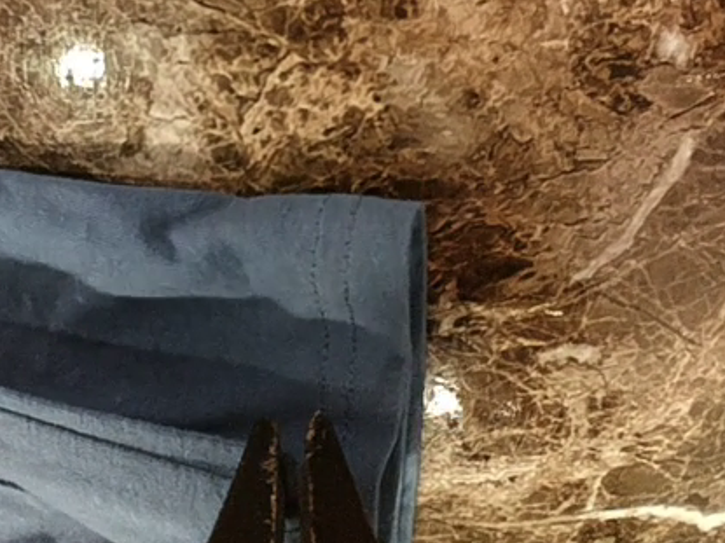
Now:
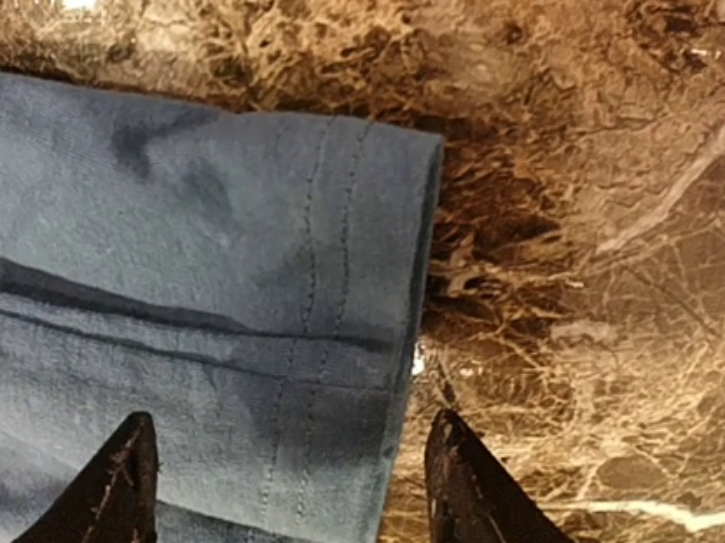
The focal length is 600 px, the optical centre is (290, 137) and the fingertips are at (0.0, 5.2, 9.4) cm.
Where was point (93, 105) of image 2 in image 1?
[119, 200]
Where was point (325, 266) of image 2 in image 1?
[335, 321]
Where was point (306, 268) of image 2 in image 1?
[318, 323]
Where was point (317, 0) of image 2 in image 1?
[298, 89]
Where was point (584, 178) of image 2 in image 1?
[550, 219]
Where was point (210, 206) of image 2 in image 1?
[231, 279]
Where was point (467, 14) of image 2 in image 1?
[429, 87]
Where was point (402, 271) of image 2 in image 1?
[401, 321]
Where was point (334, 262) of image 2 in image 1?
[342, 317]
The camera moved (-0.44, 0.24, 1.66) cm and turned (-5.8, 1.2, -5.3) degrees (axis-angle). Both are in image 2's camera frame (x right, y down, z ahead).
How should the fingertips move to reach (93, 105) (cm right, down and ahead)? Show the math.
Same point in image 1: (119, 200)
Lens distortion: too large to triangulate
Depth by eye: about 11.3 cm
Right of the camera: about -3.9 cm
Down from the camera: about -0.6 cm
From the fingertips = (right, down, depth) - fingertips = (-3.9, -0.6, 11.3) - (0.0, 5.2, 9.4) = (-3.9, -5.8, 1.9) cm
Between the fingers? no
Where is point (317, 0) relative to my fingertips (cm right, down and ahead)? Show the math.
Same point in image 1: (298, 89)
Lens distortion: small
With the camera's turn undone = (298, 89) rotated by (5.8, -1.2, 5.3) degrees = (293, 28)
Shift in y = 28 - 0 = 28 px
Pixels from centre = 28 - 137 = -109 px
Depth = (focal length * move down - pixels from centre * move ahead) / shift = (600 * 0.24 - (-109) * 1.66) / 28 = (144 - (-180.94)) / 28 = 324.94 / 28 = 11.6 cm
Right of the camera = (x - centre x) * depth / focal length = (317 - 290) * 11.6 / 600 = 0.5 cm
Down from the camera = (y - centre y) * depth / focal length = (0 - 137) * 11.6 / 600 = -2.6 cm
From the fingertips = (right, down, depth) - fingertips = (0.5, -2.6, 11.6) - (0.0, 5.2, 9.4) = (0.5, -7.8, 2.2) cm
Between the fingers? no
